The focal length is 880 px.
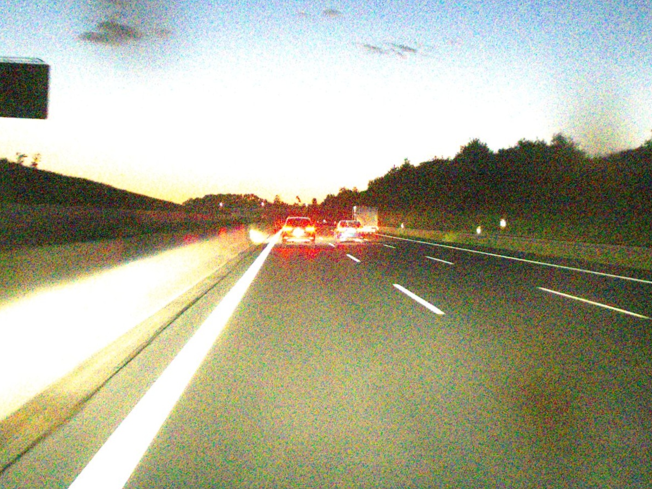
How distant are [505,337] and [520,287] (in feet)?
29.7

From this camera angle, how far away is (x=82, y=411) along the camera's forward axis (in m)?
7.16

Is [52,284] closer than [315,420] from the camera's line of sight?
No

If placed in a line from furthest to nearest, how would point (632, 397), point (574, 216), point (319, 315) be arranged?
point (574, 216) > point (319, 315) > point (632, 397)

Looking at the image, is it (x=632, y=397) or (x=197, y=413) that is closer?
(x=197, y=413)

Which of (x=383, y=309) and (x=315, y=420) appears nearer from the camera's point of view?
(x=315, y=420)

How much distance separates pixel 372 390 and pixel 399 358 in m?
1.90

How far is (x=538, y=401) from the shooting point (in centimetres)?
768

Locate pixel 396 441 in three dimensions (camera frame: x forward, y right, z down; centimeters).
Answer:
(634, 50, 134)

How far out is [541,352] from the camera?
1060 cm

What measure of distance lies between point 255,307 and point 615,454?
32.0ft

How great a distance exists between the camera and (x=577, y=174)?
73.6 meters

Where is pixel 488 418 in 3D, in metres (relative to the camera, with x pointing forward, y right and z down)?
(7.07, 1.30, 1.32)

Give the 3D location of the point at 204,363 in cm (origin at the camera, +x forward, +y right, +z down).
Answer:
(940, -130, 120)

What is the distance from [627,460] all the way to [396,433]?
1.61 meters

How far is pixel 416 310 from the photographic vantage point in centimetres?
1526

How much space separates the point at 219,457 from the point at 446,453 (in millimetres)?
1528

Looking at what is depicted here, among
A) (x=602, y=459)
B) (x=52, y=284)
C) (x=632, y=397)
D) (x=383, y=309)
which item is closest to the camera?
(x=602, y=459)

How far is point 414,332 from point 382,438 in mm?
6081

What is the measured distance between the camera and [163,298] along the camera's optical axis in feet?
49.9

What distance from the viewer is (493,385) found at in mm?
8342

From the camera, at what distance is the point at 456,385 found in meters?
8.46

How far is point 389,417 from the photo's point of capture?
6.97m
